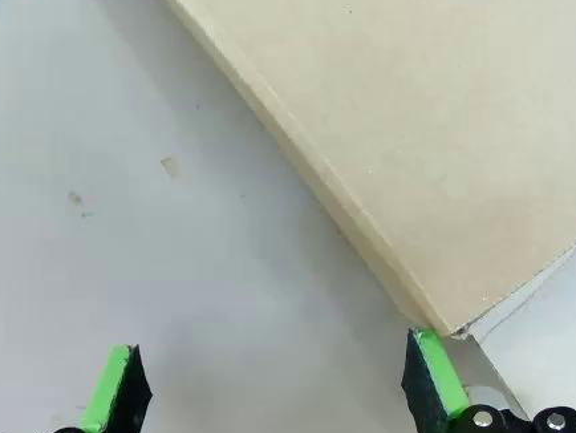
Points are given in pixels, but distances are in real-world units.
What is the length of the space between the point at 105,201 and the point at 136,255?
36mm

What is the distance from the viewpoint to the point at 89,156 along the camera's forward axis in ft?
0.840

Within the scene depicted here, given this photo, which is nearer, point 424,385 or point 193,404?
point 424,385

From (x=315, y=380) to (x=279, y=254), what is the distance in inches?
2.65

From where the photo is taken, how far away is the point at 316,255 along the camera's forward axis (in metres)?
0.241

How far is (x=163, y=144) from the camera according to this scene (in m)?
0.253

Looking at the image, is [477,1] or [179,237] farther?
[179,237]

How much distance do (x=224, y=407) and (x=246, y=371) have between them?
2.3 cm

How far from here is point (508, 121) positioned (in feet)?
0.463

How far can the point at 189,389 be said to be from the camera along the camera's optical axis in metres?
0.240

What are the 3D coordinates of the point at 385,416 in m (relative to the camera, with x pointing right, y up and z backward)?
(0.052, -0.103, -0.231)

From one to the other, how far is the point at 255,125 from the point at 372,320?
117 mm

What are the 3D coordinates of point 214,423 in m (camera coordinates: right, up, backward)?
(-0.037, -0.110, -0.238)

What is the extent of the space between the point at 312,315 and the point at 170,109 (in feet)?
0.439

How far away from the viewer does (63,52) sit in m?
0.264

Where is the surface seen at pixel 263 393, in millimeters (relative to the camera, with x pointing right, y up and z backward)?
(-11, -91, -237)

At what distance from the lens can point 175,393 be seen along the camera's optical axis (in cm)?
24.1

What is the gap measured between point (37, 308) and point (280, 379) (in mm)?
145

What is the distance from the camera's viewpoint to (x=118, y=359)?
13.5 cm

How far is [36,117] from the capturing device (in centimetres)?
26.1
